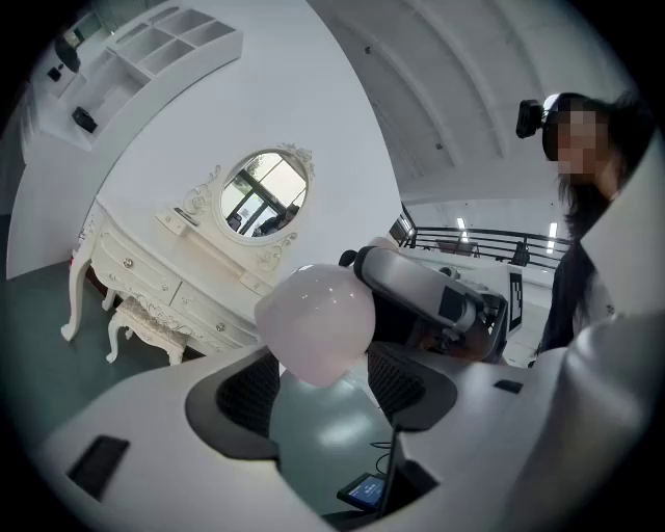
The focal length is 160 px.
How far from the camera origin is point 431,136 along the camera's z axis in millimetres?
3030

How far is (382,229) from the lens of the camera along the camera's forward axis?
127.6cm

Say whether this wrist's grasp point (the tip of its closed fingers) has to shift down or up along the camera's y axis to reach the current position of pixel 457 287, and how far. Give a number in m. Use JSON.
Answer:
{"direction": "up", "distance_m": 0.038}

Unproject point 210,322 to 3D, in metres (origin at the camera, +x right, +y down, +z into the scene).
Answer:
(-0.436, 0.211, 0.469)

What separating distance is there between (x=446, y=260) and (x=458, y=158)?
134.33 inches

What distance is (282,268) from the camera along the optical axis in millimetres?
948

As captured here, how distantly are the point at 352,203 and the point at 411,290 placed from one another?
1096 millimetres

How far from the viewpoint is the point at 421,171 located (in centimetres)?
415.5

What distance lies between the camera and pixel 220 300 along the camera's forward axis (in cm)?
46.7

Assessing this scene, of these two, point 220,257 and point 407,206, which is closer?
point 220,257

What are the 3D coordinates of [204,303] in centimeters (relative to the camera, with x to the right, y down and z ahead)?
(-44.2, 13.8, 45.4)

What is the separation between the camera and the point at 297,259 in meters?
0.980

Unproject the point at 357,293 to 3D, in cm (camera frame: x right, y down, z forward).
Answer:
(1.6, 1.6, 8.7)

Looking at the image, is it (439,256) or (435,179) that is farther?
(435,179)

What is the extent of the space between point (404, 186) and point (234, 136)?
531.1 cm

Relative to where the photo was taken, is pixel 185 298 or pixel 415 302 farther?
pixel 185 298

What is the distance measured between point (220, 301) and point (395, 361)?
1.885 ft

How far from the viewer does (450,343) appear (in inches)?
4.14

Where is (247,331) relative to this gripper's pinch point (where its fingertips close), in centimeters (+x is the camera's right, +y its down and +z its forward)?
(-31.6, 19.8, 40.9)

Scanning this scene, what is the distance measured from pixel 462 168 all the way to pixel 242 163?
17.785 ft

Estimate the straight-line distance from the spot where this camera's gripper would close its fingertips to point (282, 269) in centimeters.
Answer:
89.4

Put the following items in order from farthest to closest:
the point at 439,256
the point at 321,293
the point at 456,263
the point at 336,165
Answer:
the point at 439,256
the point at 456,263
the point at 336,165
the point at 321,293

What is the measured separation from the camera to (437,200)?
3864 millimetres

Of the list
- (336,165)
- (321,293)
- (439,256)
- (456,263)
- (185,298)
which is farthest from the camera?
(439,256)

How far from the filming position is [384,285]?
0.090 metres

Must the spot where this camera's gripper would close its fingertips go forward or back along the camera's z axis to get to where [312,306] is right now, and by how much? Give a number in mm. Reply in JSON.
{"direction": "back", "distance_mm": 34}
